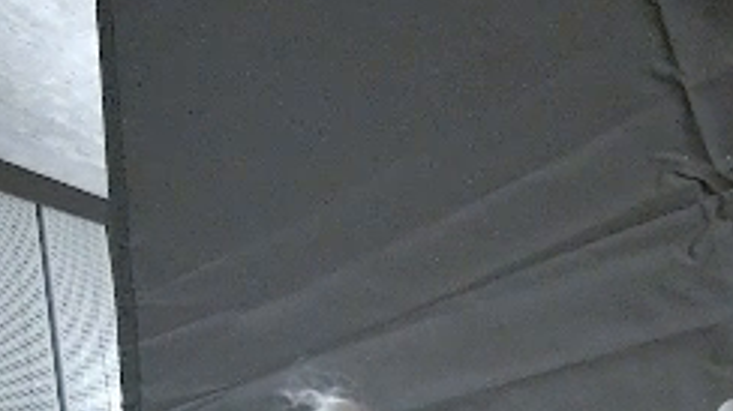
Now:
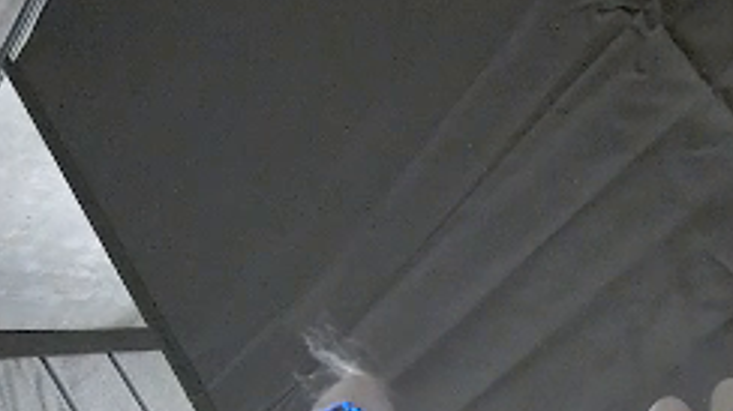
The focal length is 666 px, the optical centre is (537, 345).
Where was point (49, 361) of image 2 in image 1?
[44, 211]
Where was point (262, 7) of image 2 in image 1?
out of view
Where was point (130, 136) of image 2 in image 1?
[176, 55]
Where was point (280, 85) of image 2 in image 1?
[334, 81]
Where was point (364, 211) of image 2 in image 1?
[362, 250]
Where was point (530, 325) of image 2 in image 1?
out of view
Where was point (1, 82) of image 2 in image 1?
out of view
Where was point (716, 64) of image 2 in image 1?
out of view
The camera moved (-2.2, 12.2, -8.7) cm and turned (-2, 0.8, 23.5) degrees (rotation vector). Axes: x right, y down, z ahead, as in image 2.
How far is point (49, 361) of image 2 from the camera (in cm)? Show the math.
Match in image 1: (44, 211)
Lens distortion: small, but non-square pixels can throw off triangulation
Depth by eye ≈ 174.2 cm
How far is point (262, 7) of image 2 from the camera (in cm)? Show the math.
Match in image 1: out of view, so can't triangulate
Depth by eye ≈ 91.1 cm
